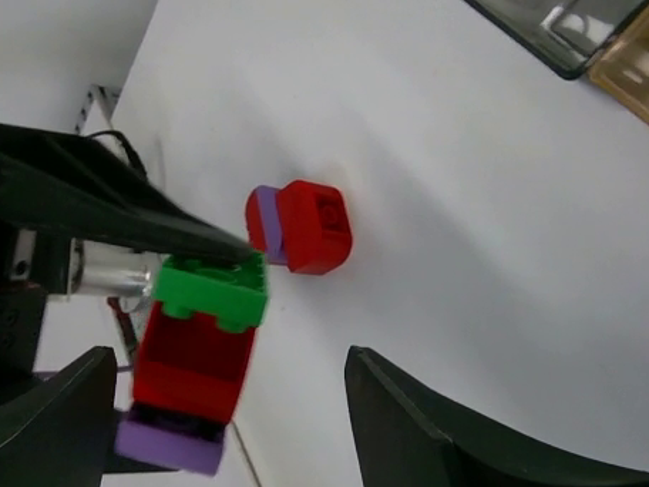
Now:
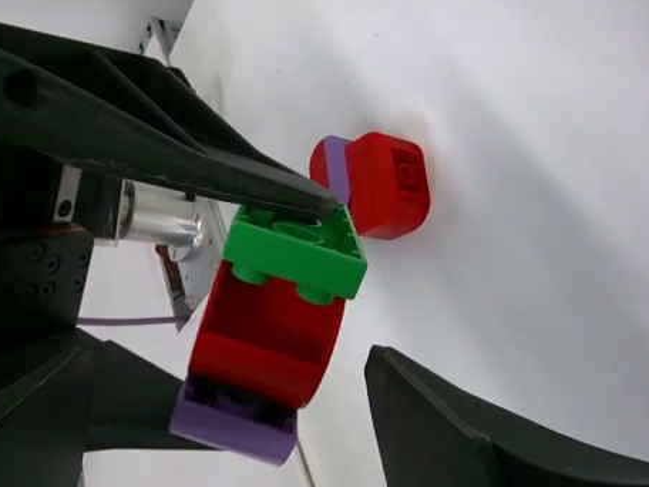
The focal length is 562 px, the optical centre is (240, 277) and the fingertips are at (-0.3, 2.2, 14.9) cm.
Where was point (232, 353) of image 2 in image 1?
[167, 379]
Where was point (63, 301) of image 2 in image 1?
[21, 351]
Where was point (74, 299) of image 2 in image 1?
[31, 350]
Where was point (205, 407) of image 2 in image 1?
[147, 427]
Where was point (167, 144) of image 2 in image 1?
[106, 209]
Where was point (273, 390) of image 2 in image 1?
[202, 409]
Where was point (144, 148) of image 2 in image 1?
[87, 213]
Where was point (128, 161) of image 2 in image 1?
[75, 224]
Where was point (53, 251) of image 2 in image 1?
[12, 306]
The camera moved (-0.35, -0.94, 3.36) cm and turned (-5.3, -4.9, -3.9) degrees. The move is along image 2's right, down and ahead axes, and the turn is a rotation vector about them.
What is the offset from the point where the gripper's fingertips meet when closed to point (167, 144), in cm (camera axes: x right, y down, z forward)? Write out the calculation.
Same point in image 1: (106, 209)
Lens distortion: small
With the camera's turn undone = (106, 209) rotated by (5.3, 4.9, 3.9) degrees = (161, 150)
Shift in x = 161 - 167 = -6 px, too small to triangulate
Depth ~ 13.2 cm
Right of the camera = (x - centre x) * depth / focal length = (167 - 240) * 13.2 / 562 = -1.7 cm
Down from the camera = (y - centre y) * depth / focal length = (144 - 277) * 13.2 / 562 = -3.1 cm
Offset = (right, down, depth) - fingertips = (-1.7, -3.1, 13.2) - (-0.3, 2.2, 14.9) = (-1.4, -5.3, -1.7) cm
If I closed now, would that point be between the fingertips? no
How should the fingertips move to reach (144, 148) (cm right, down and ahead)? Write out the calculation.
Same point in image 1: (87, 213)
Lens distortion: small
With the camera's turn undone = (87, 213) rotated by (5.3, 4.9, 3.9) degrees = (142, 153)
Shift in y = 153 - 148 = 5 px, too small to triangulate
Depth ~ 13.1 cm
Right of the camera = (x - centre x) * depth / focal length = (144 - 240) * 13.1 / 562 = -2.2 cm
Down from the camera = (y - centre y) * depth / focal length = (148 - 277) * 13.1 / 562 = -3.0 cm
Offset = (right, down, depth) - fingertips = (-2.2, -3.0, 13.1) - (-0.3, 2.2, 14.9) = (-1.9, -5.2, -1.8) cm
If I closed now, would that point be between the fingertips? no
